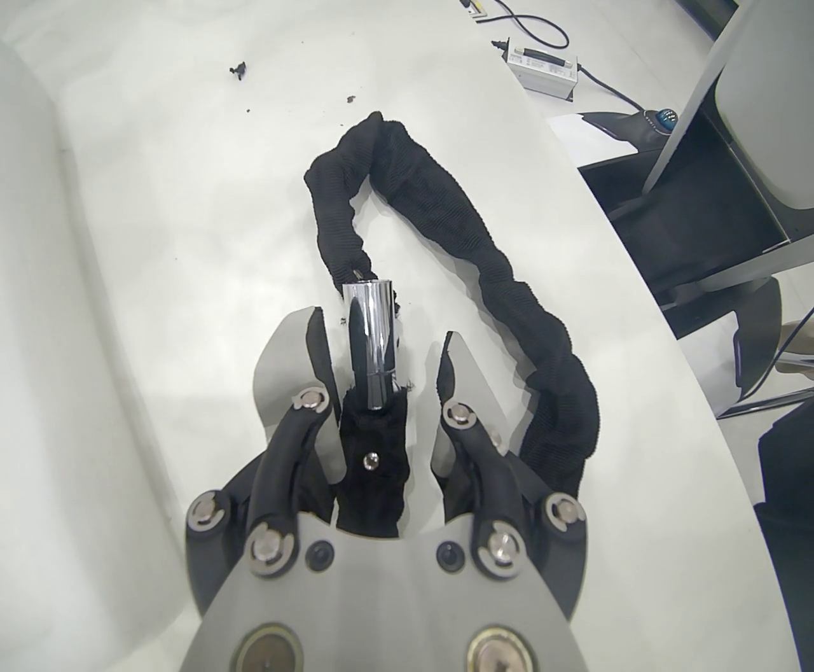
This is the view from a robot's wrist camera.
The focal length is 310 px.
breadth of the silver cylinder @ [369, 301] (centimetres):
1.6
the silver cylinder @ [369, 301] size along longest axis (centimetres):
4.6
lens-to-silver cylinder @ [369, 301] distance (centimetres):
10.8
